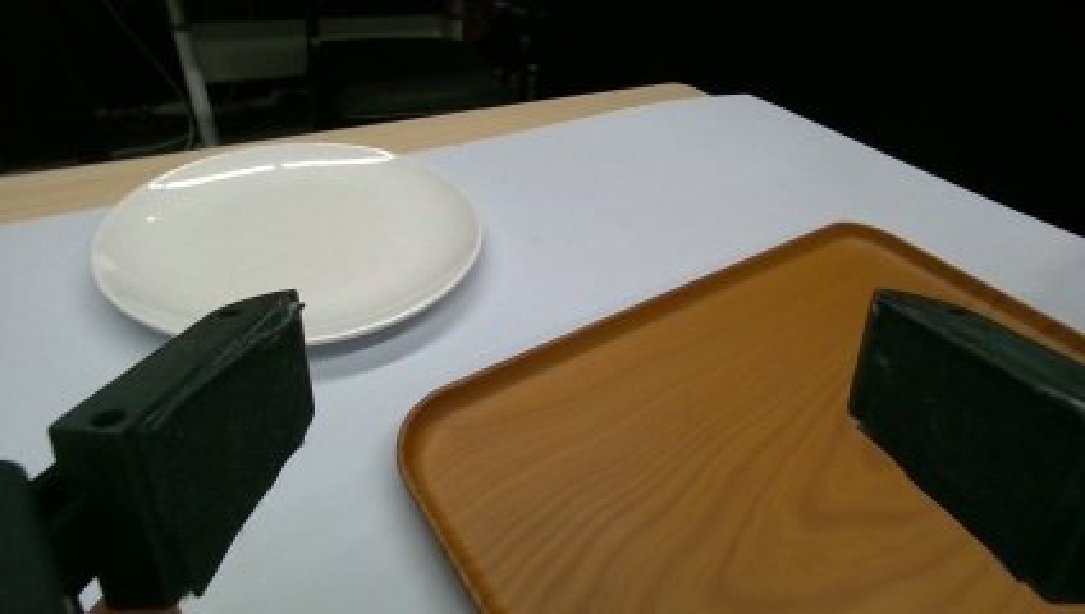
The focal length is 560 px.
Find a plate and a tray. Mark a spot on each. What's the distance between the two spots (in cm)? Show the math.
Plate: at (287, 236), depth ~ 31.6 cm
Tray: at (715, 423), depth ~ 25.3 cm
Offset in the image plane ~ 24.3 cm
Depth offset = 31.6 - 25.3 = 6.3 cm
Straight-line distance = sqrt(offset in the image plane**2 + depth offset**2) = sqrt(24.3**2 + 6.3**2) = 25.1 cm
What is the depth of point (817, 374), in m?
0.288
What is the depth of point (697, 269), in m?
0.354
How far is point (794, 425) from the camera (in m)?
0.258
